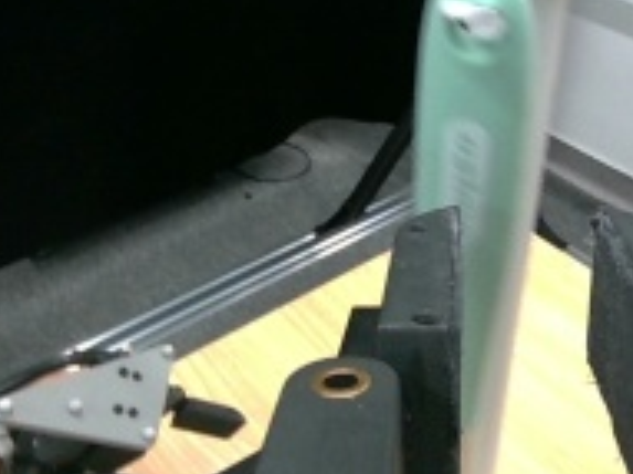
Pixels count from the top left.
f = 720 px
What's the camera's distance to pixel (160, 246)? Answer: About 1.69 m.
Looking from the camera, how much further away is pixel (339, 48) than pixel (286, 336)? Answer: I'd say 1.12 m.
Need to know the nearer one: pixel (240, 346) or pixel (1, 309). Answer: Pixel (240, 346), I think.
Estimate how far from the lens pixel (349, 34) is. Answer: Roughly 1.73 m from the viewpoint.
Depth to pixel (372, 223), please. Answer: Pixel (372, 223) sits about 1.68 m away.
